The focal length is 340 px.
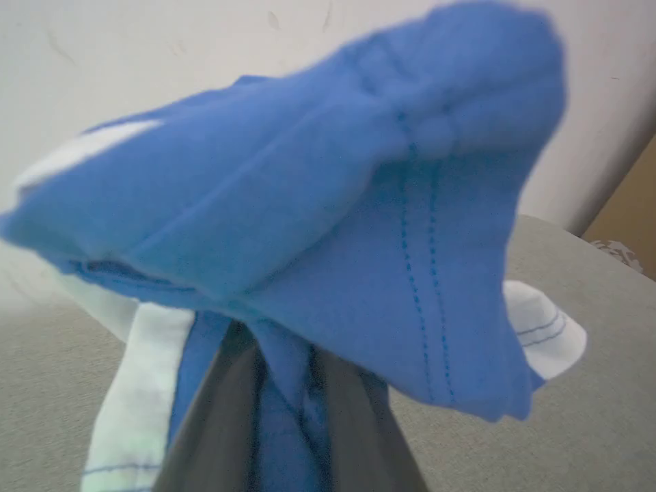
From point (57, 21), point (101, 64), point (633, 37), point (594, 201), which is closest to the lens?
point (57, 21)

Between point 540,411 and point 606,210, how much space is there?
0.869 meters

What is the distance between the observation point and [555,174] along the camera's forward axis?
796 mm

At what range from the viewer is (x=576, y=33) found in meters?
0.574

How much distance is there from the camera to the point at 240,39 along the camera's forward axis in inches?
13.67

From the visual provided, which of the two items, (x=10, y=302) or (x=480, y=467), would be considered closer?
(x=480, y=467)

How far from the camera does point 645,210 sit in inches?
33.40

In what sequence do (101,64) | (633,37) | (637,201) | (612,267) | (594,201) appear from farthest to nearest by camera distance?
(594,201)
(637,201)
(633,37)
(612,267)
(101,64)

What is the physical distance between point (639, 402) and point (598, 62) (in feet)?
2.046

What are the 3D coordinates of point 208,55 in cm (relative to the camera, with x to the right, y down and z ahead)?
(-12.3, -19.6, 34.0)

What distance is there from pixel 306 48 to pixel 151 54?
166 mm

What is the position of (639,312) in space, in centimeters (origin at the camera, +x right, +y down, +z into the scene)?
(39.3, 8.4, 43.0)

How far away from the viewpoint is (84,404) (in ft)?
0.754

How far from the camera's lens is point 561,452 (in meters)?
0.259

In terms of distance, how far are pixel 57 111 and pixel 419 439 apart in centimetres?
43.4

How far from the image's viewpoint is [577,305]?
416mm

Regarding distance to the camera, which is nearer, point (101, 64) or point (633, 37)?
point (101, 64)

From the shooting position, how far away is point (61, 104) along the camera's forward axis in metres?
0.301

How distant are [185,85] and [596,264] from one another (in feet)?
1.997

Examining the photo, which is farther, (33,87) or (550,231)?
(550,231)

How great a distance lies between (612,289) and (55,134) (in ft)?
2.272

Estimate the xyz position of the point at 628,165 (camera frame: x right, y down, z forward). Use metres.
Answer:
(0.821, -0.220, 0.949)

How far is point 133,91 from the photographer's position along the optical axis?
0.325m
